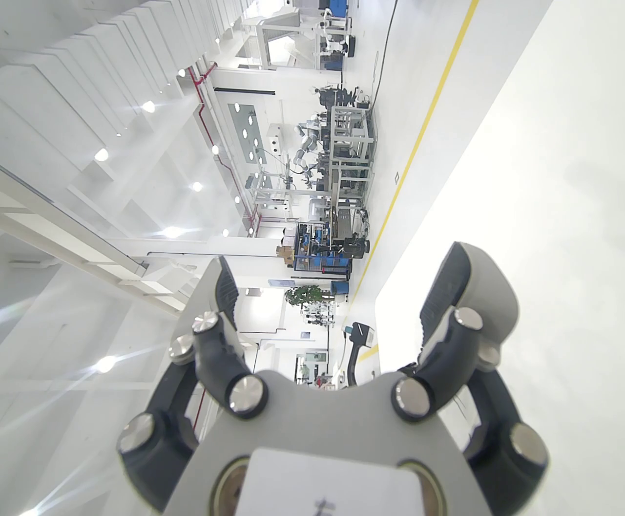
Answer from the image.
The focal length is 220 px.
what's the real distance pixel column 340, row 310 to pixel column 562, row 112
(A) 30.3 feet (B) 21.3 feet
B
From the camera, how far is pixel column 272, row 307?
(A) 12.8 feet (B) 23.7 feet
B
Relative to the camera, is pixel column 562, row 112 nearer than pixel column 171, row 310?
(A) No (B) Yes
B
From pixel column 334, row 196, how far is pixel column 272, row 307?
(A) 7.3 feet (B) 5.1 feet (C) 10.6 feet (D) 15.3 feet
D
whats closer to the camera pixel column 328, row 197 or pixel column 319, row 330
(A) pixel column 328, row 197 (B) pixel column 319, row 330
A
